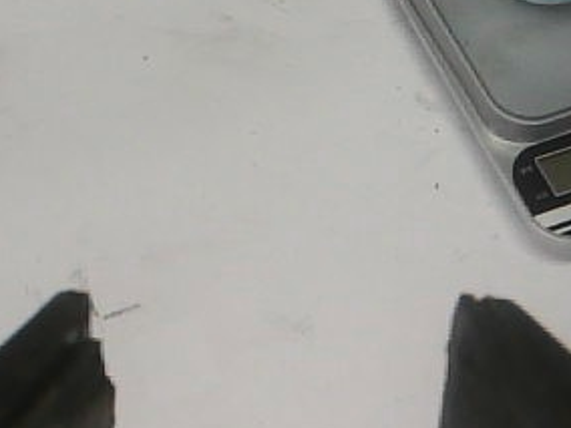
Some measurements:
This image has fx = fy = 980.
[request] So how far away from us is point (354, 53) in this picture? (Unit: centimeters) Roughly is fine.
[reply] 50
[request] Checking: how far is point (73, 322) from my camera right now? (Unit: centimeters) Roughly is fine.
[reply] 11
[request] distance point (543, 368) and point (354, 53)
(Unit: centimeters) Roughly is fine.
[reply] 42
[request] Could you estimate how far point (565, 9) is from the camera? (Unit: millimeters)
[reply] 468
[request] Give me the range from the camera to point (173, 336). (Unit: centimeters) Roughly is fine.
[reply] 43
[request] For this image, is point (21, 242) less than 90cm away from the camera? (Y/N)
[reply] Y
